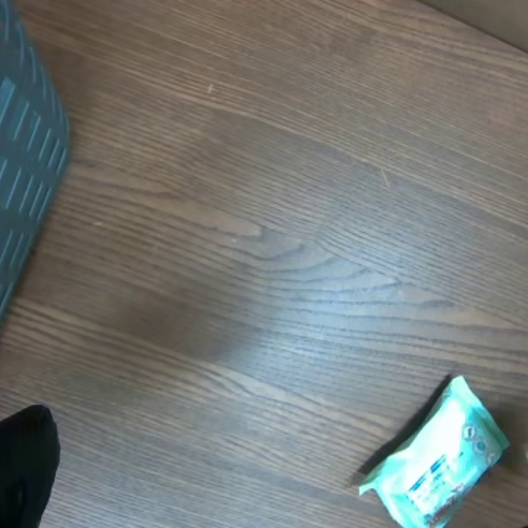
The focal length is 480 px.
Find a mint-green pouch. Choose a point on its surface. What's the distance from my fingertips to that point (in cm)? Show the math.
Where the fingertips would meet: at (298, 434), depth: about 9.5 cm
Mint-green pouch: at (423, 478), depth: about 39.0 cm
Forward = object depth - fingertip depth = 39.0 - 9.5 = 29.5 cm
Right of the fingertips: about 9.9 cm
Down from the fingertips: about 14.2 cm
Total distance = sqrt(forward^2 + right^2 + down^2) = sqrt(29.5^2 + 9.9^2 + 14.2^2) = 34.2 cm
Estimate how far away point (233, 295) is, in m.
0.407
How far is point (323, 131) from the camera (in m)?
0.427
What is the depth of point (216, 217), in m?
0.408
